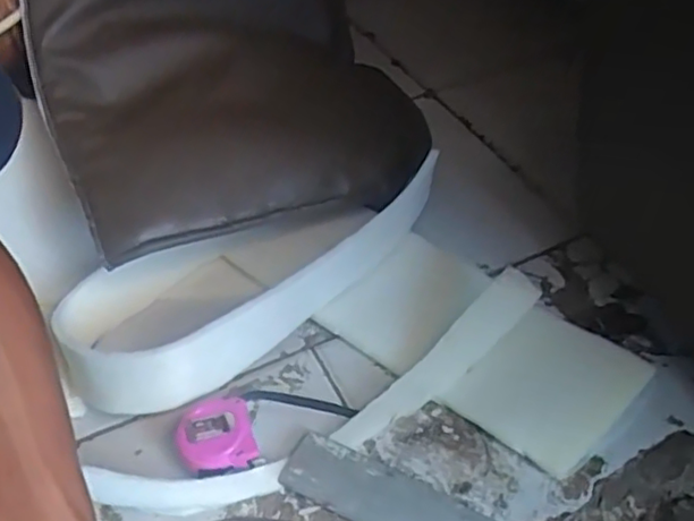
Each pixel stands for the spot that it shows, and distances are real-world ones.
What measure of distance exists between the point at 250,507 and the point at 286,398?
0.092 m

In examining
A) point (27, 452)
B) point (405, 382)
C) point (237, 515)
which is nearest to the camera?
point (27, 452)

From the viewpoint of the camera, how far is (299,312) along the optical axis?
606mm

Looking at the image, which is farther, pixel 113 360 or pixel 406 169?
pixel 406 169

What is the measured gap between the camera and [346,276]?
63.7cm

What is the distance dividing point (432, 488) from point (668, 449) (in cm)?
18.6

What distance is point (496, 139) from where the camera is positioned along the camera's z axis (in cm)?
81.7

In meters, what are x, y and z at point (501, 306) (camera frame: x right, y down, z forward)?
(0.125, 0.037, 0.583)

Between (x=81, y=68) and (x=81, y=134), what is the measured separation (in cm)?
7.0

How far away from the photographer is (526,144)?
30.91 inches

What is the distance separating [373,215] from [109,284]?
0.237 m

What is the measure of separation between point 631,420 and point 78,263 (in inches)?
19.21

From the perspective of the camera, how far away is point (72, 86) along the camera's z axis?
2.173 feet

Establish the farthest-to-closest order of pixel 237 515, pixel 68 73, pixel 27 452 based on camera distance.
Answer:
pixel 68 73 > pixel 237 515 > pixel 27 452

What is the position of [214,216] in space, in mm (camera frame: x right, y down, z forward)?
(-112, -37, 609)

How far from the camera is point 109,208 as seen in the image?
59.7 centimetres

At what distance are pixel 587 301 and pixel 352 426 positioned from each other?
23.7 centimetres

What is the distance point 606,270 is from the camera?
2.222 ft

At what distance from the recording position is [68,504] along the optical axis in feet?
1.168

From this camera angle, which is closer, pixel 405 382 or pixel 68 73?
pixel 405 382

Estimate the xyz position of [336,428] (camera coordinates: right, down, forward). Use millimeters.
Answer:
(-8, 131, 562)

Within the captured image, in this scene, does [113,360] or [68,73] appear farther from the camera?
[68,73]

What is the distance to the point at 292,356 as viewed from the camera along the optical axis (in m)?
0.617
